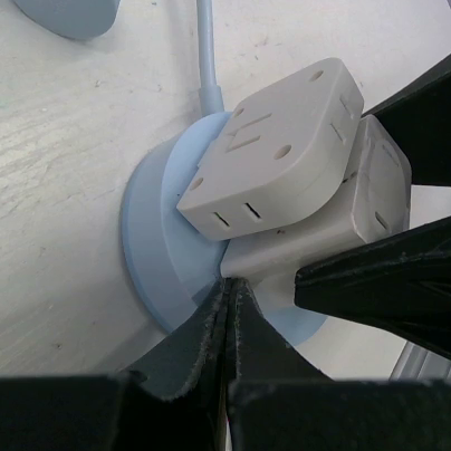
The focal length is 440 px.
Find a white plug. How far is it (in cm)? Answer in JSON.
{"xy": [274, 166], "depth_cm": 12.0}
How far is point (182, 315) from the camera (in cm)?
15.2
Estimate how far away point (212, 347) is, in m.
0.090
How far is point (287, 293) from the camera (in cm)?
14.4
